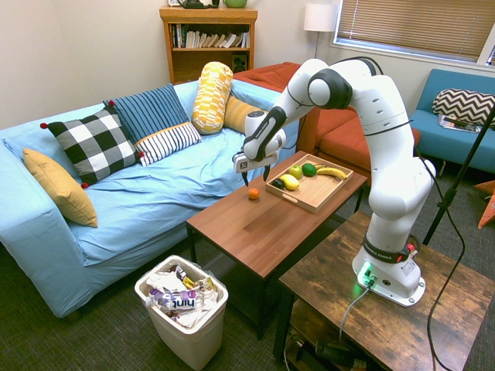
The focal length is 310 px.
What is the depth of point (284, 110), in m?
0.967
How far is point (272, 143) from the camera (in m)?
1.122
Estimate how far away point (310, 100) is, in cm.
92.3
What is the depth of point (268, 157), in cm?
131.9
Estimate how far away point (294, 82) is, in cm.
91.6
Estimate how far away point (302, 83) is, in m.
0.890
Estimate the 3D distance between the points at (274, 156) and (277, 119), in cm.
35.6
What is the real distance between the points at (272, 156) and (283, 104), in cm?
37.9
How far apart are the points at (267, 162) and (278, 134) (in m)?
0.215
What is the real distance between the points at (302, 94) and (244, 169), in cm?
47.8
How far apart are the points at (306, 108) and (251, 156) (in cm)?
26.6
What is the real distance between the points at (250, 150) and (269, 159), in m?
0.242
